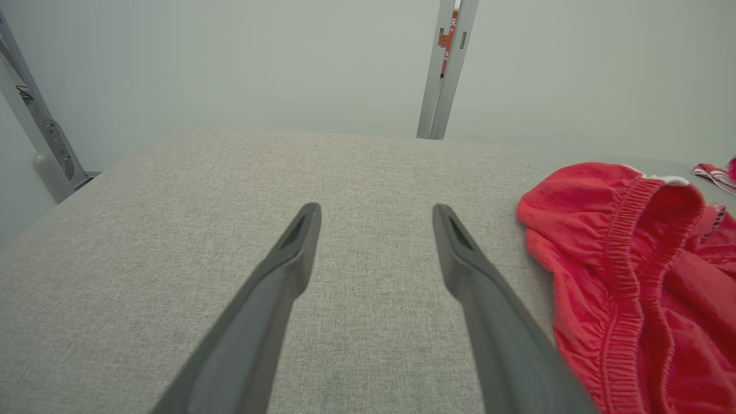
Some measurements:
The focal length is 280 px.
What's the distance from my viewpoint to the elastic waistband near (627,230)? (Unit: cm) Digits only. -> 18.3
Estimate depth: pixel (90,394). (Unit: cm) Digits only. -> 14.1
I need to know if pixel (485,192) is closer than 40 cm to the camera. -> yep
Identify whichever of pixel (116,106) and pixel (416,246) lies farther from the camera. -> pixel (116,106)
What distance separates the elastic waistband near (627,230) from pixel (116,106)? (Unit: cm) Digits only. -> 98.5
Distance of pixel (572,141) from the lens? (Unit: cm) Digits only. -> 76.4
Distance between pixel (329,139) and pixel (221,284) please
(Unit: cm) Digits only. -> 26.4
